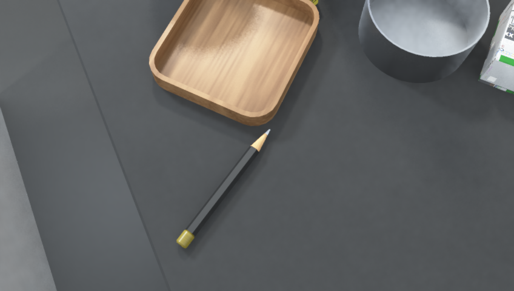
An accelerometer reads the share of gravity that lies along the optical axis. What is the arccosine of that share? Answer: ~21°.
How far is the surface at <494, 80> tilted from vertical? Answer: ~0°.
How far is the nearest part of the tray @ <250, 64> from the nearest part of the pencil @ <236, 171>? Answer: ~0.007 meters.
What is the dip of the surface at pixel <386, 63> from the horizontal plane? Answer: ~89°.
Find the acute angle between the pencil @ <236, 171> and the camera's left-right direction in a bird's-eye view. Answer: ~54°.
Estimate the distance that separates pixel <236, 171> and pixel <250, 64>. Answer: ~0.093 meters.
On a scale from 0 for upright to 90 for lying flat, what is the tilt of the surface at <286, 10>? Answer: ~90°.
